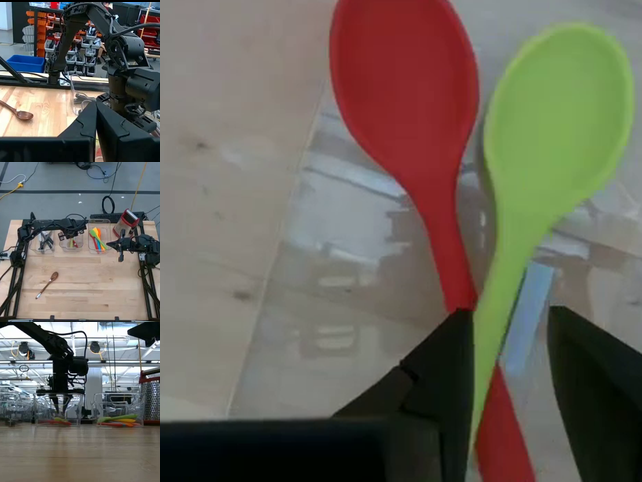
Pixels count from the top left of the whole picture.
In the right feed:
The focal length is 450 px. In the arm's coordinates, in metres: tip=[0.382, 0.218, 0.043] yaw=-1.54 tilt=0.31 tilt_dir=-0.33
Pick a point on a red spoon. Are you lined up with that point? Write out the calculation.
Red spoon: at (404, 87)
Where the gripper would land: (496, 310)
Error right in the picture ≈ -0.025 m
Error up in the picture ≈ 0.062 m
Picture right, in the arm's axes = (cos(yaw), sin(yaw)) = (cos(-1.54), sin(-1.54)) = (0.031, -1.000)
Picture up, in the arm's axes = (-sin(yaw), cos(yaw)) = (1.000, 0.031)
Move = error right × picture right + error up × picture up = -0.025 × (0.031, -1.000) + 0.062 × (1.000, 0.031) = (0.061, 0.027) m
Target = tip + move = (0.382, 0.218) + (0.061, 0.027) = (0.443, 0.245) m
Distance to move = √(0.061² + 0.027²) = 0.067 m
Lined up (within 0.02 m)? 0.067 ≥ 0.02, so no
